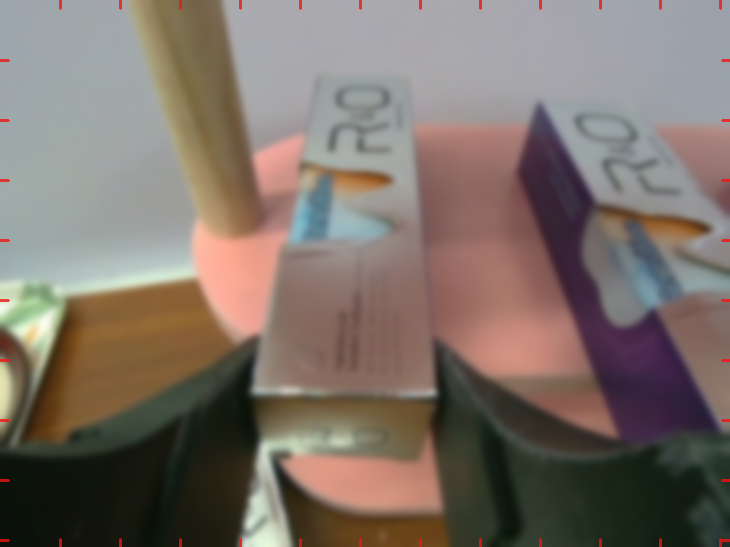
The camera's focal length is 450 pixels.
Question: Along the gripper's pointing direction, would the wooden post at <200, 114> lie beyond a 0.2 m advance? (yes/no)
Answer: No.

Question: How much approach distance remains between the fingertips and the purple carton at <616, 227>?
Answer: Approximately 0.035 m.

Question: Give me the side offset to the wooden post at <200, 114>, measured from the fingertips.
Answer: It comes to 0.054 m to the left.

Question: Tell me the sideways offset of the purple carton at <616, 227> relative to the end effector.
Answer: Should be 0.094 m to the right.

